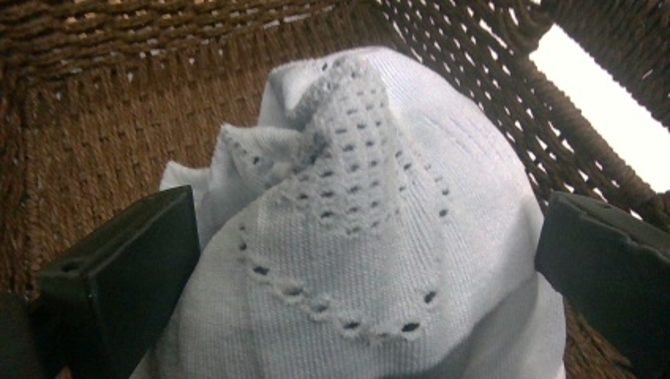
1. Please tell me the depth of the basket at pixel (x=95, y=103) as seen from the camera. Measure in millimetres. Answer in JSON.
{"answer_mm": 219}
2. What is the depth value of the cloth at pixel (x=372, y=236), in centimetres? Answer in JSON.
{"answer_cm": 6.0}
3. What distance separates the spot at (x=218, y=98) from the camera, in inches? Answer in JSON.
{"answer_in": 8.9}
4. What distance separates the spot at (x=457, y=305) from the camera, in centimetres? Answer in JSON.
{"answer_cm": 6.8}
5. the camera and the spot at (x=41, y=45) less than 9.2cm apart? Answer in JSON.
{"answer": false}
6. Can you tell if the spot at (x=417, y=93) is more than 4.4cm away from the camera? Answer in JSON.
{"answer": true}
